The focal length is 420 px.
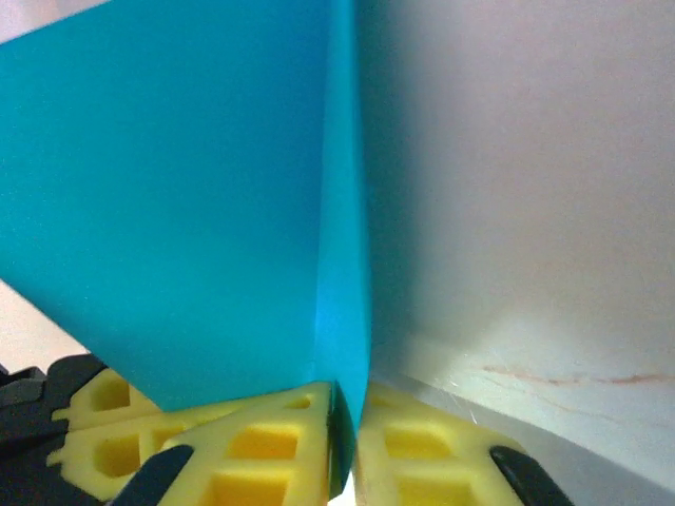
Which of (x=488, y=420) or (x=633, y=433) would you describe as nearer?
(x=633, y=433)

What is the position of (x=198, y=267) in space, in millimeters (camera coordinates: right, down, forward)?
(-27, 3, 82)

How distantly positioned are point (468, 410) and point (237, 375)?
0.173 ft

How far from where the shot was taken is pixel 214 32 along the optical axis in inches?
2.45

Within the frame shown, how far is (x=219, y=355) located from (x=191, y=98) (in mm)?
56

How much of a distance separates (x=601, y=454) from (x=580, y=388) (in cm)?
1.2

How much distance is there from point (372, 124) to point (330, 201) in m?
0.016

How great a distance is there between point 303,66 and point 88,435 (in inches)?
3.96

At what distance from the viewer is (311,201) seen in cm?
7.9

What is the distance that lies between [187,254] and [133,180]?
0.017 metres

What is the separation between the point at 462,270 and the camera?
0.073 metres

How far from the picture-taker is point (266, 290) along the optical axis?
87 mm

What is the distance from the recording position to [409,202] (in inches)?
2.99

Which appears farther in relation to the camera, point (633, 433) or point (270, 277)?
point (270, 277)

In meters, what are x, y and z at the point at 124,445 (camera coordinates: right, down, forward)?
(-0.053, 0.048, 0.103)

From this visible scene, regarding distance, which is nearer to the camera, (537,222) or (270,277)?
(537,222)

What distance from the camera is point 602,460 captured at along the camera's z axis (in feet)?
0.218

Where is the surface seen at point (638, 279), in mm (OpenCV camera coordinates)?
(39, 3, 53)

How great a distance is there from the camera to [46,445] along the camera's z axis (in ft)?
0.331

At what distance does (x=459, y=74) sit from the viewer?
61mm

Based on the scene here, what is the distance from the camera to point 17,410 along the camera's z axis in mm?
105
